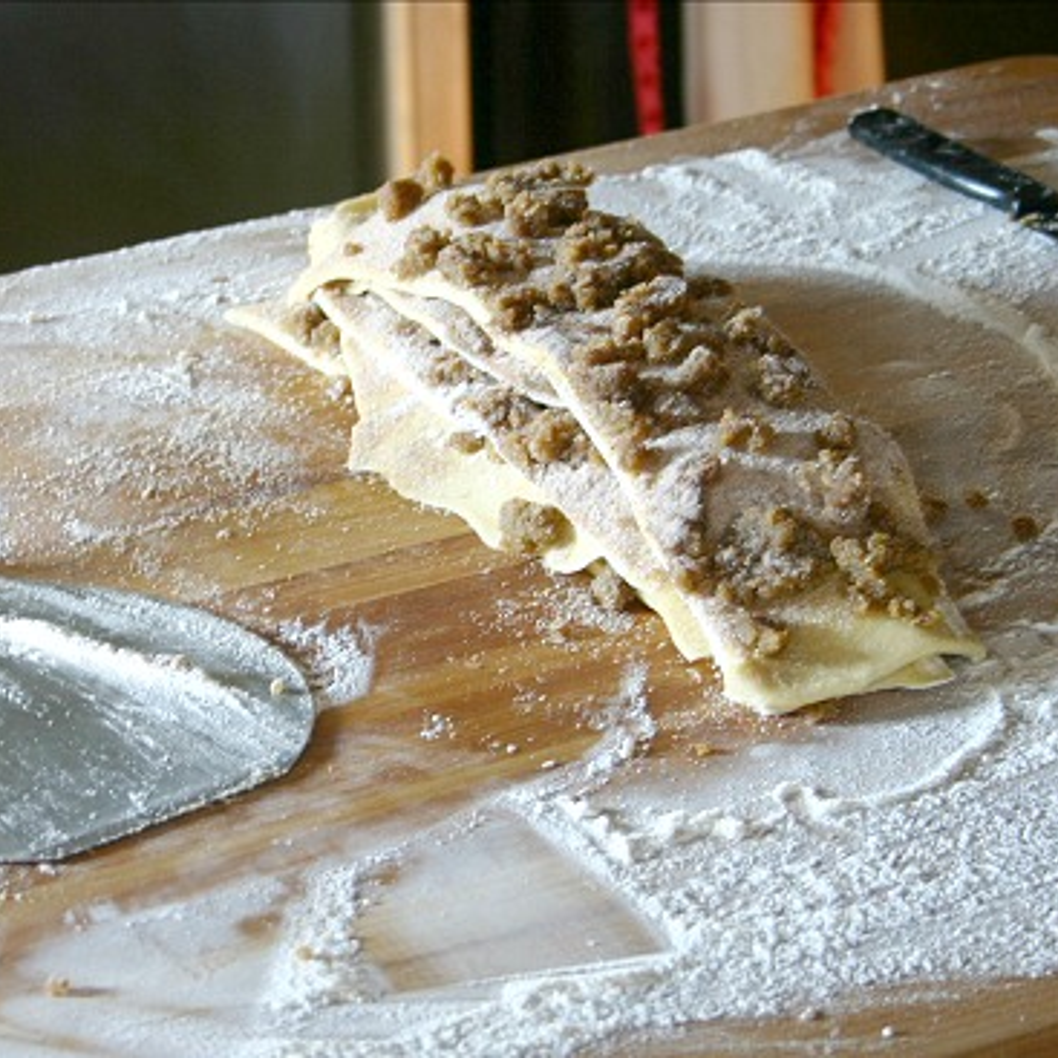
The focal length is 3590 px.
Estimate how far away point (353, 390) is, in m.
1.430
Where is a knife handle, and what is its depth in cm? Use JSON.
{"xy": [952, 162], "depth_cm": 157.8}
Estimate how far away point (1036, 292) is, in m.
1.484
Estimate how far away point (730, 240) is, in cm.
153.8
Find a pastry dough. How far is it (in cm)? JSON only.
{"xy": [621, 428], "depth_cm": 128.8}
